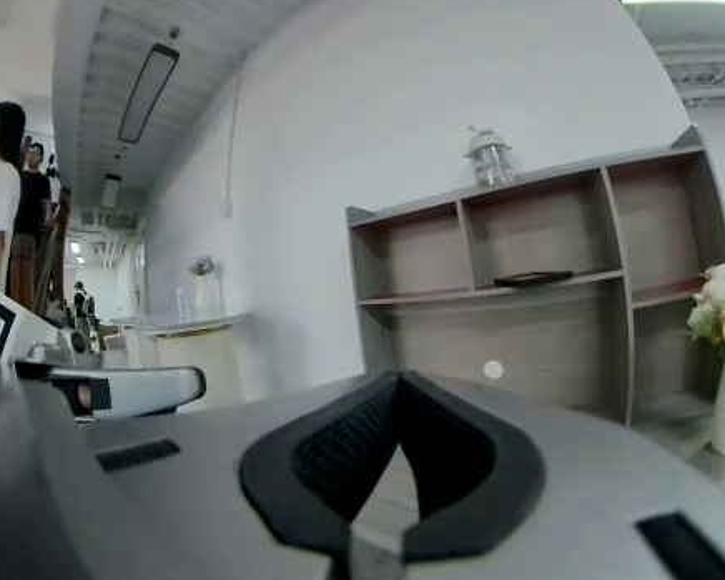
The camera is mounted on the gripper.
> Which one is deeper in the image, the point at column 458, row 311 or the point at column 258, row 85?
point at column 258, row 85
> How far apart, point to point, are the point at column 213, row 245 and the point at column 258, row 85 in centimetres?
103.4
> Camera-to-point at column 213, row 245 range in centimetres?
150.4
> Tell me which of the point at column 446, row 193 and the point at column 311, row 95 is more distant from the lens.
point at column 311, row 95
